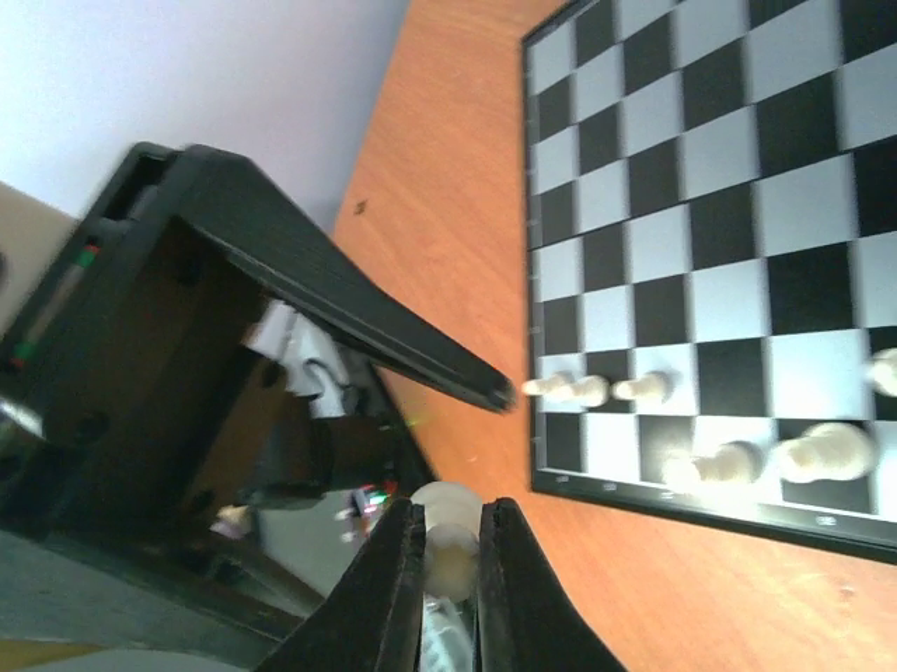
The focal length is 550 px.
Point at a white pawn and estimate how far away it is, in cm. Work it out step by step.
Position in the image: (833, 451)
Edge pixels: (823, 424), (827, 479)
Apparent size = √((827 - 823)² + (479 - 424)²) = 55 px
True size ≈ 1.8 cm
Depth = focal length · true size / apparent size = 550 · 1.8 / 55 = 18.0 cm
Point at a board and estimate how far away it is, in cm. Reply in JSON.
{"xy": [711, 147], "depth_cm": 23.6}
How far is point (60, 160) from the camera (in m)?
0.51
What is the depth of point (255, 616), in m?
0.11
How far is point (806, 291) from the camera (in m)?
0.20
